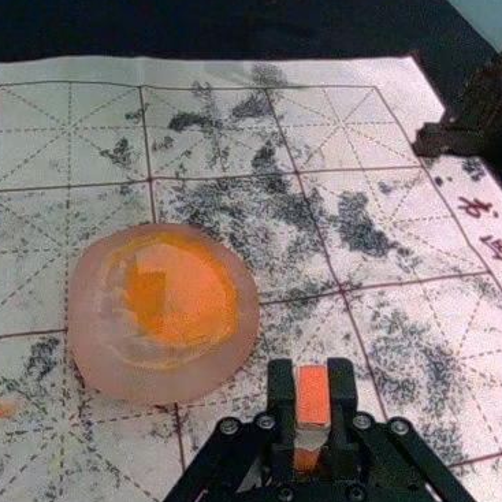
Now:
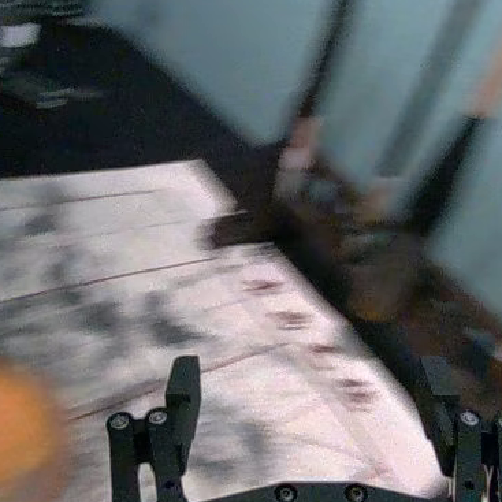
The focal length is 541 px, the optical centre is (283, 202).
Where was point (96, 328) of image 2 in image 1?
[298, 220]
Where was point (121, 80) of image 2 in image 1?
out of view
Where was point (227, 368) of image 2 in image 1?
[421, 286]
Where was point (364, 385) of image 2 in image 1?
out of view
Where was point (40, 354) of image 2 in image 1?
[241, 235]
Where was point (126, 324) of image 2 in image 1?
[327, 221]
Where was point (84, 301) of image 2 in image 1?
[289, 190]
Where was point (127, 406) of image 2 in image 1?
[315, 302]
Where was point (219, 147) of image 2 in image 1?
[445, 43]
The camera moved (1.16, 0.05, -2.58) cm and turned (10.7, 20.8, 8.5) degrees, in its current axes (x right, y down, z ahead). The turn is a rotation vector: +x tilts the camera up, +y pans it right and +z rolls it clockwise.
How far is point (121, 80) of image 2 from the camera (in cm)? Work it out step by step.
In image 1: out of view, so can't triangulate
Estimated depth ≈ 68.5 cm
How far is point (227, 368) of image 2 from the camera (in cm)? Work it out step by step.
In image 1: (421, 286)
Lens distortion: small
With the camera's turn undone = (421, 286) rotated by (-10.7, -20.8, -8.5) degrees = (242, 383)
Disparity in x = 242 - 227 = 15 px
Pixels from centre = 242 - 283 = -41 px
Depth = (focal length * move right - pixels from centre * move ahead) / disparity = (541 * 1.16 - (-41) * (-2.58)) / 15 = (627.56 - 105.78) / 15 = 521.78 / 15 = 34.8 cm
